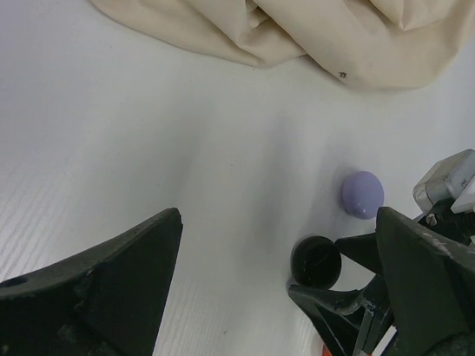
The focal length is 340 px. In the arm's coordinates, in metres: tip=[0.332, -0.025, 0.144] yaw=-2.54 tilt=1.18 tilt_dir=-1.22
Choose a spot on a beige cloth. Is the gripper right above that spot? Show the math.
Beige cloth: pixel (382, 24)
Spot straight below the gripper: (189, 230)
Error right in the image ≈ 0.185 m
Error up in the image ≈ 0.224 m
Image right, in the arm's axes = (cos(yaw), sin(yaw)) = (cos(-2.54), sin(-2.54)) = (-0.824, -0.566)
Image up, in the arm's axes = (-sin(yaw), cos(yaw)) = (0.566, -0.824)
Move = error right * image right + error up * image up = 0.185 * (-0.824, -0.566) + 0.224 * (0.566, -0.824) = (-0.026, -0.289) m
Goal = tip + move = (0.332, -0.025) + (-0.026, -0.289) = (0.306, -0.314) m
Distance to move = sqrt((-0.026)^2 + (-0.289)^2) = 0.290 m
Lined up (within 0.02 m)? 0.290 >= 0.02, so no
